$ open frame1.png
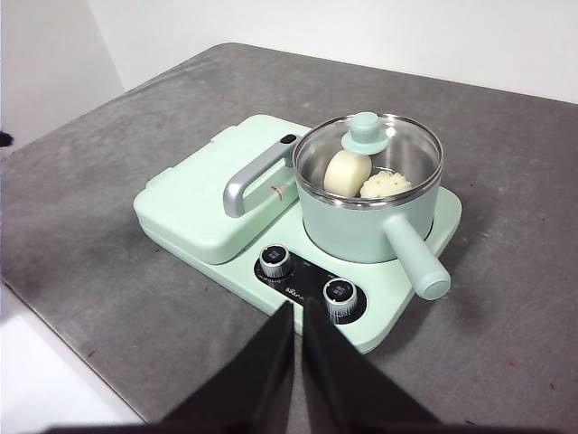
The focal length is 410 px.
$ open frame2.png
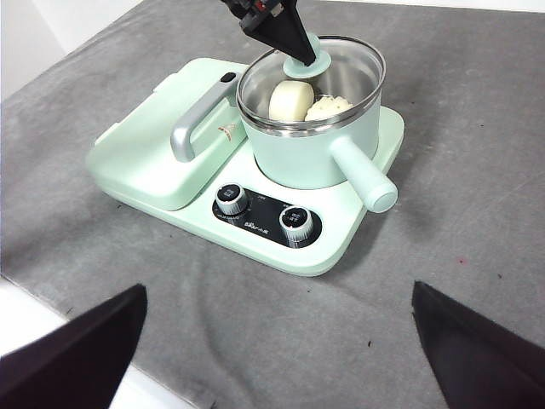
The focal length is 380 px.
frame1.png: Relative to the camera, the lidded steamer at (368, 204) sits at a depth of 15.1 inches.
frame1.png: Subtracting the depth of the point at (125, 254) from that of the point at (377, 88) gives 10.1 inches.
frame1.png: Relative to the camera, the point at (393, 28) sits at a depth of 32.5 inches.
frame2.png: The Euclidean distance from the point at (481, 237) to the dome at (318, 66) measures 9.9 inches.
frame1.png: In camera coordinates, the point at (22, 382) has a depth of 17.7 inches.
